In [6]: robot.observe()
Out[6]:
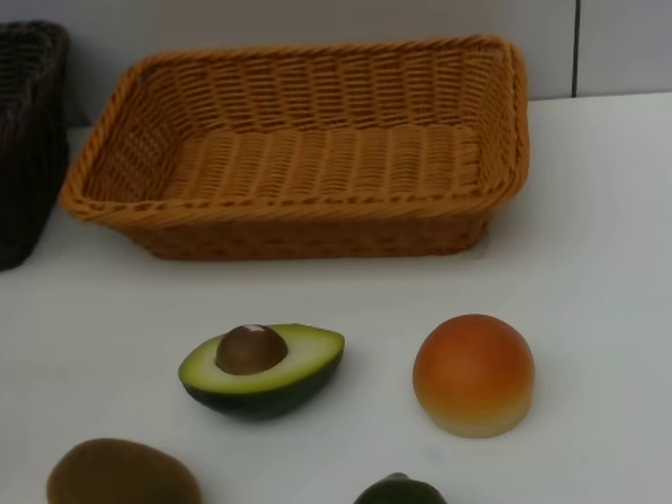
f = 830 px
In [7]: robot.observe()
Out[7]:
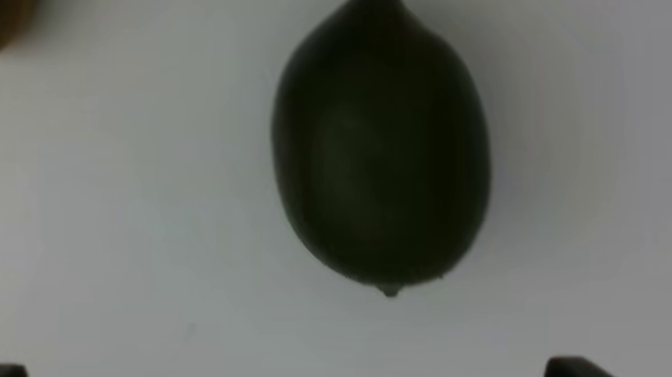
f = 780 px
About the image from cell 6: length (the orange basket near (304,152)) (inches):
11.7
